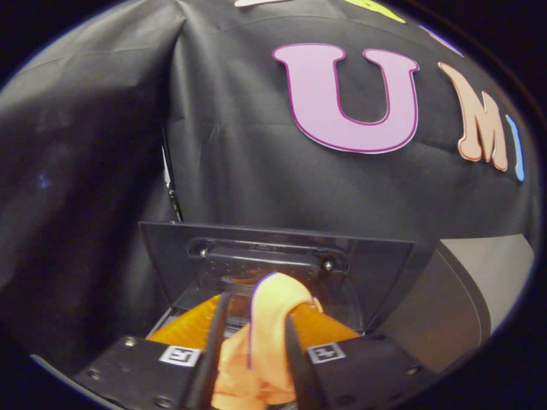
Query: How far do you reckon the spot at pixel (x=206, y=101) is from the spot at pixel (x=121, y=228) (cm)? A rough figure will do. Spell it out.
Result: thirty-four centimetres
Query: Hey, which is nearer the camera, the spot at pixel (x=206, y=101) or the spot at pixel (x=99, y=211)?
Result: the spot at pixel (x=99, y=211)
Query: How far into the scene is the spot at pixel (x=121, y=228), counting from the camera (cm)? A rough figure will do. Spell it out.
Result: twenty-nine centimetres
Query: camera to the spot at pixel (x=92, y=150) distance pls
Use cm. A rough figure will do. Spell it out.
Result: twenty centimetres
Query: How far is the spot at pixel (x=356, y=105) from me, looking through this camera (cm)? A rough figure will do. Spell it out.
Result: thirty-three centimetres
